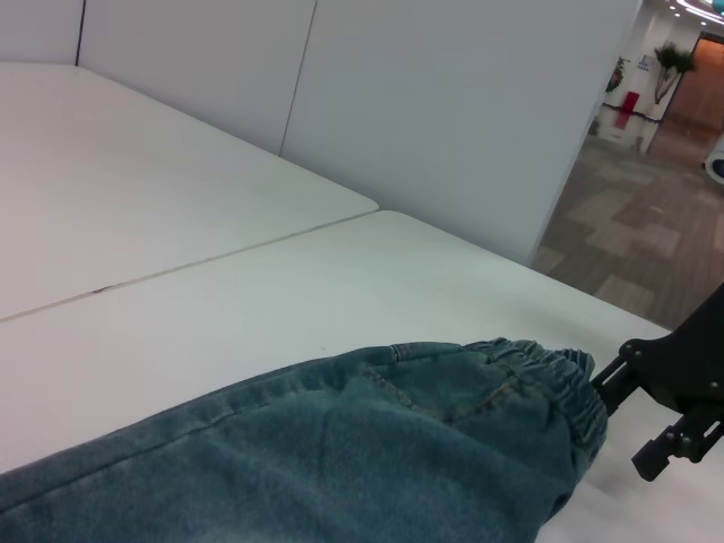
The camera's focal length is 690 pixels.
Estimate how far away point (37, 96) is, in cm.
90.0
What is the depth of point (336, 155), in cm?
94.5
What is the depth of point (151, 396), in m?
0.408
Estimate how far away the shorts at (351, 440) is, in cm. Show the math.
Real size ≈ 30.1 cm
Edges: (93, 440), (603, 440)
Size in the image = 603 - 93 = 510 px
Distance = focal length · real size / size in the image = 690 · 30.1 / 510 = 40.7 cm
